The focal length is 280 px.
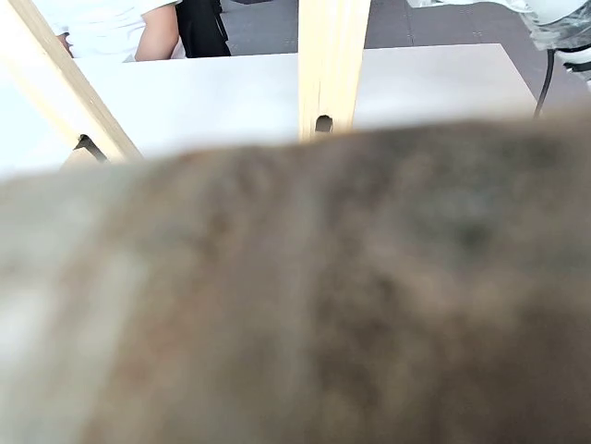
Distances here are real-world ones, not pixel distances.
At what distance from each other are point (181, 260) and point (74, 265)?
4.7 cm

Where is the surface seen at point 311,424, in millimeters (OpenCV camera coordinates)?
(2, 50, 76)

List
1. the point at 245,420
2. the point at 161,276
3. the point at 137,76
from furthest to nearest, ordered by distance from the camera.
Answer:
1. the point at 137,76
2. the point at 161,276
3. the point at 245,420

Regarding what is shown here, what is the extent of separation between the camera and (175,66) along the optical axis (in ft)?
1.731

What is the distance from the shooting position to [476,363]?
3.27 inches

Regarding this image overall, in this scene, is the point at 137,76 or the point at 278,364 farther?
the point at 137,76

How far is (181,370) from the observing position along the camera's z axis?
0.289ft

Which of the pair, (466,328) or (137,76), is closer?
(466,328)

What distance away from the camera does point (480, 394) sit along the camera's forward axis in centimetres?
7.8

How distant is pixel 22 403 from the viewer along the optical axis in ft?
0.296

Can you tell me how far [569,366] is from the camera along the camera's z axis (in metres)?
0.079

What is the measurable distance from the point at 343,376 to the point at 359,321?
1.8 centimetres

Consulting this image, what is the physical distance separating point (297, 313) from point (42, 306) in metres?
0.102

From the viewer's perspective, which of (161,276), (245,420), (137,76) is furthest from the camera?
(137,76)

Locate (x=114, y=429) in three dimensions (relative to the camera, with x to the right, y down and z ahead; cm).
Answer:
(-5.6, 5.5, 8.2)

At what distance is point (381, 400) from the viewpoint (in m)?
0.079

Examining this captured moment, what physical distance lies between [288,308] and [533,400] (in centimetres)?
7.3

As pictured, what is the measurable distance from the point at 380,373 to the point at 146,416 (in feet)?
0.229

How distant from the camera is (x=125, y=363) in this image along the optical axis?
0.092 meters

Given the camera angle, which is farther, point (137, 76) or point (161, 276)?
point (137, 76)

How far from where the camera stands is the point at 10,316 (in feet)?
0.358

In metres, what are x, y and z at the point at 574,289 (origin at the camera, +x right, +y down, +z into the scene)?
(0.086, 0.015, 0.089)
